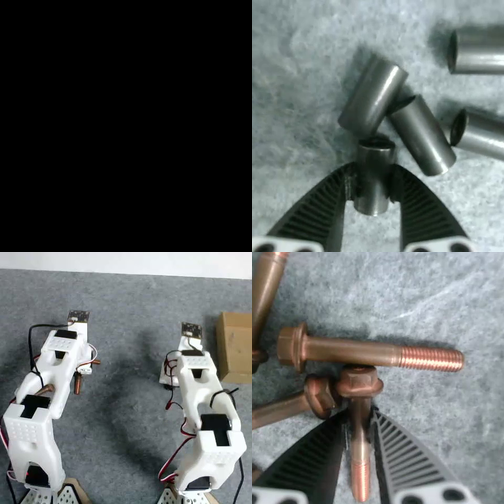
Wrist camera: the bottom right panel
Q: What depth would a depth sensor at the camera report for the loose bolts at (266, 411), in millimetres? Tell me briefly.
A: Looks like 112 millimeters.
Q: Distance between the held bolt at (359, 383) and the loose bolts at (266, 411) please
(in millimetres) Tell me briefly.
A: It comes to 47 millimeters.
Q: Tell me how far into the scene point (366, 280) sits, measured from the camera. (in millimetres) Tell me briefly.
A: About 101 millimeters from the camera.
Q: What's the length of the vector from point (452, 264) to point (365, 486), in millimetres? Tell me briefly.
A: Roughly 105 millimeters.
Q: Between point (452, 264) and point (365, 486), which is nearer the lens? Tell me briefly.
A: Point (452, 264) is nearer.
Q: What distance separates the held bolt at (359, 383) from the camera, in millimetres? Tell me briefly.
A: It's 98 millimeters away.
Q: Tell me the distance from the viewpoint to point (320, 429). (in millimetres) Tell me briefly.
A: About 107 millimeters.
Q: If you measured straight from point (440, 306) to point (366, 280) with a ruler, what would you get, in millimetres? Tell me briefly.
A: My estimate is 32 millimeters.
